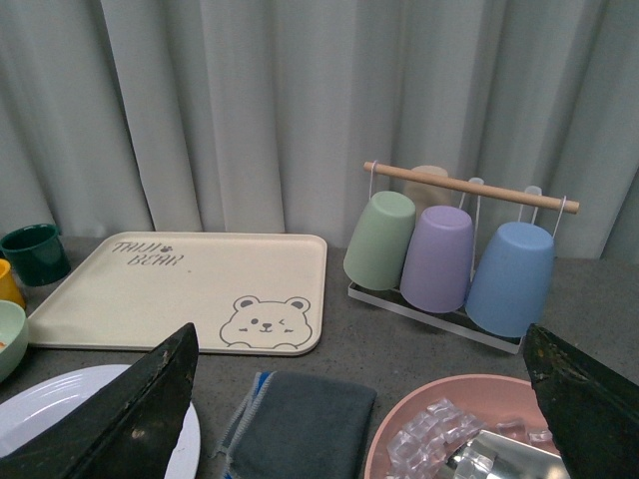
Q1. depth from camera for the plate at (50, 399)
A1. 0.41 m

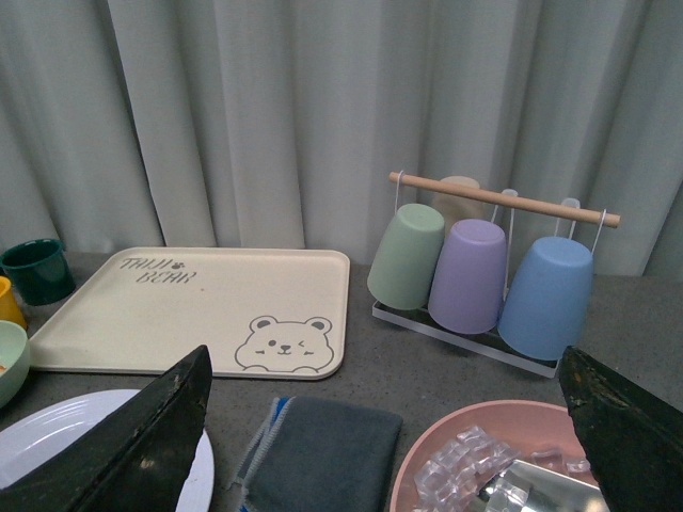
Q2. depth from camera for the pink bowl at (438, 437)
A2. 0.30 m

